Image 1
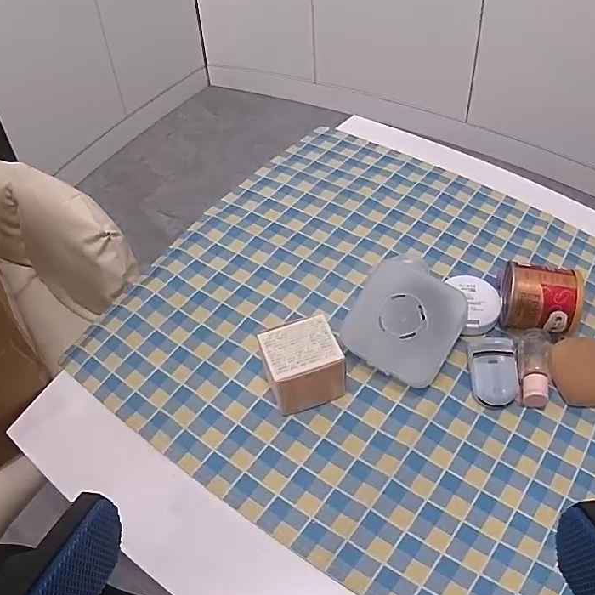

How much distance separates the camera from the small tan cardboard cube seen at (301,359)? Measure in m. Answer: 0.348 m
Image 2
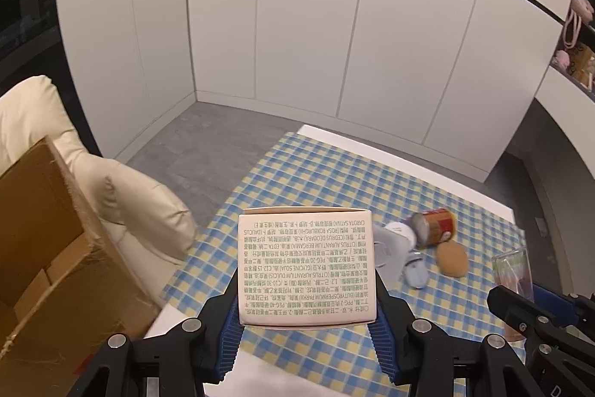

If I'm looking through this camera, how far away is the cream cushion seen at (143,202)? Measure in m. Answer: 0.328 m
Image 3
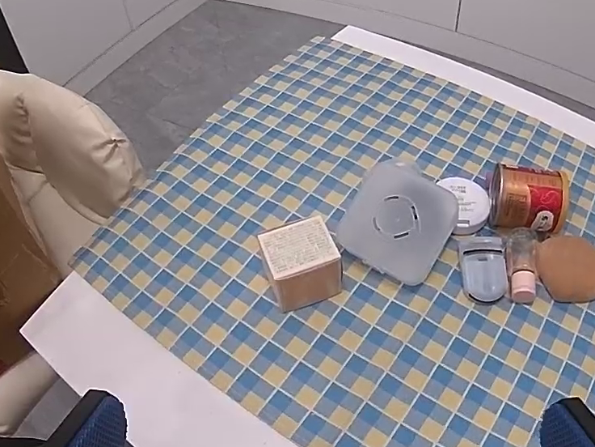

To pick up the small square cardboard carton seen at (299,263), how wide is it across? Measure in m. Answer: 0.053 m
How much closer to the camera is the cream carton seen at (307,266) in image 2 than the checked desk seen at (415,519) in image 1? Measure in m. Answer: 0.245 m
